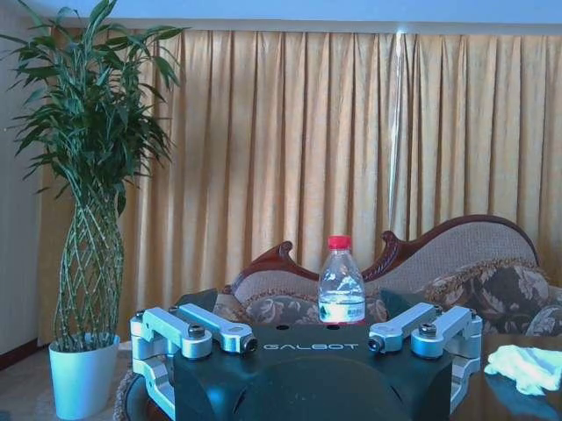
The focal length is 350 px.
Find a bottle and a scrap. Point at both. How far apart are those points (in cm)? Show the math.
Bottle: at (341, 285), depth ≈ 47.6 cm
Scrap: at (527, 367), depth ≈ 49.0 cm
Difference across the image ≈ 29.4 cm
Depth difference = 49.0 − 47.6 = 1.4 cm
Straight-line distance = √(difference across the image² + depth difference²) = √(29.4² + 1.4²) = 29.4 cm
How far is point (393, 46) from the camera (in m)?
2.435
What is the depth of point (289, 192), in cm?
245.4
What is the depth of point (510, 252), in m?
1.798
